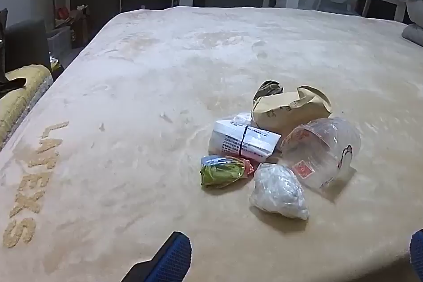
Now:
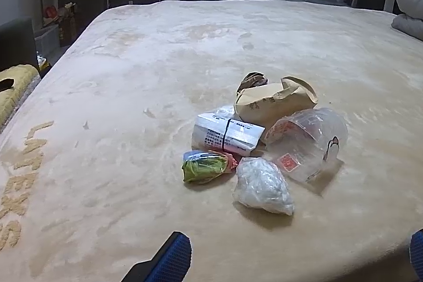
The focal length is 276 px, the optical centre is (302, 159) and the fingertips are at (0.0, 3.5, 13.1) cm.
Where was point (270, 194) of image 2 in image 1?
[287, 199]
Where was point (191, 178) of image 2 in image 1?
[209, 182]
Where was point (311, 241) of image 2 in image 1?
[324, 246]
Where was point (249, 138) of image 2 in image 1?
[266, 145]
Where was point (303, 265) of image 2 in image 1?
[316, 269]
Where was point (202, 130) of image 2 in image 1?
[219, 136]
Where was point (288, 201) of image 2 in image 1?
[304, 206]
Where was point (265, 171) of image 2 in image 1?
[282, 177]
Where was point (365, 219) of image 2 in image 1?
[375, 226]
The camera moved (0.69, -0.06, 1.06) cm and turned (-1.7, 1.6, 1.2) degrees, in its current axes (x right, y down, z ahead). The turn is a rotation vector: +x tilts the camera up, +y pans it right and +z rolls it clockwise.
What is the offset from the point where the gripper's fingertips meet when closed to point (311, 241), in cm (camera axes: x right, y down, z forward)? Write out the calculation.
Same point in image 1: (324, 246)
Lens distortion: small
Corrected for the turn = (324, 246) rotated by (1.7, -1.6, -1.2) degrees = (318, 237)
Parallax in x = 318 - 311 = 7 px, too small to triangulate
Depth by eye: about 24.0 cm
Right of the camera: about 0.8 cm
Down from the camera: about 7.4 cm
From the fingertips = (right, down, depth) - fingertips = (0.8, 7.4, 24.0) - (0.0, 3.5, 13.1) = (0.8, 3.9, 10.9) cm
Between the fingers? no
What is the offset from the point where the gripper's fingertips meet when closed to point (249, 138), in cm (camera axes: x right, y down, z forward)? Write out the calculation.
Same point in image 1: (266, 145)
Lens distortion: small
Corrected for the turn = (266, 145) rotated by (1.7, -1.6, -1.2) degrees = (258, 138)
Parallax in x = 258 - 249 = 9 px, too small to triangulate
Depth by eye: about 30.0 cm
Right of the camera = (x - centre x) * depth / focal length = (249 - 302) * 30.0 / 276 = -5.8 cm
Down from the camera = (y - centre y) * depth / focal length = (138 - 159) * 30.0 / 276 = -2.3 cm
From the fingertips = (right, down, depth) - fingertips = (-5.8, -2.3, 30.0) - (0.0, 3.5, 13.1) = (-5.8, -5.8, 16.9) cm
Between the fingers? no
